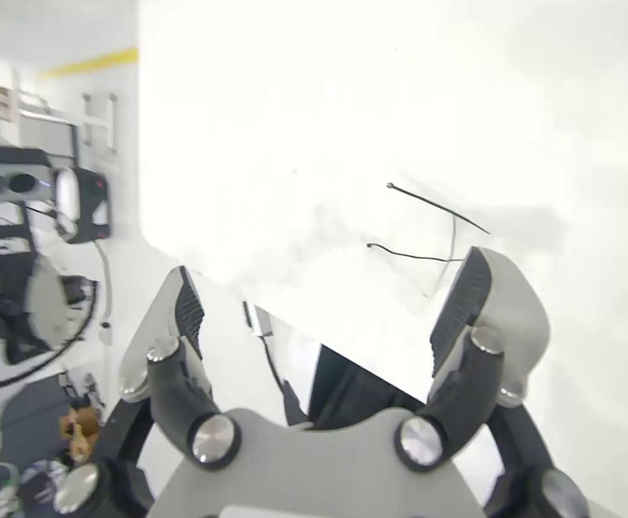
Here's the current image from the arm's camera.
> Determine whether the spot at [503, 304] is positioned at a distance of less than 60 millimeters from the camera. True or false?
False.
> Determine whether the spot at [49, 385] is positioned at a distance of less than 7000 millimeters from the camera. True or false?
True.
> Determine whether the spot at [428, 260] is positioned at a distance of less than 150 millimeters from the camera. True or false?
False.
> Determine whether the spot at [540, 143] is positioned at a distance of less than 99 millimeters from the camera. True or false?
False.
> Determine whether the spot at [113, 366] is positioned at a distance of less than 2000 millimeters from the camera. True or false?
False.
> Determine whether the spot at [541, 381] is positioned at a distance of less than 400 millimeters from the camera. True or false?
True.
